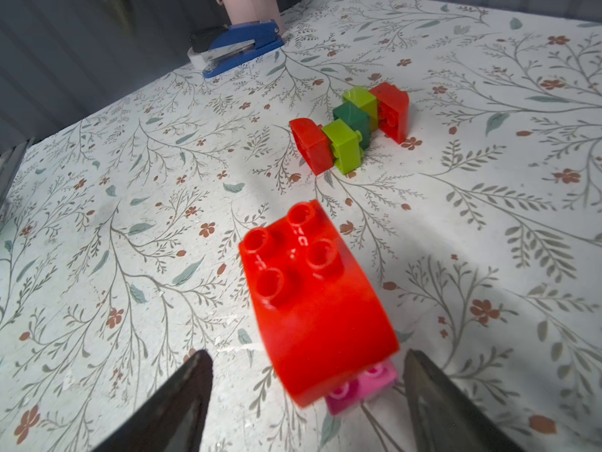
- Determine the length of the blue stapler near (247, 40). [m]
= 0.140
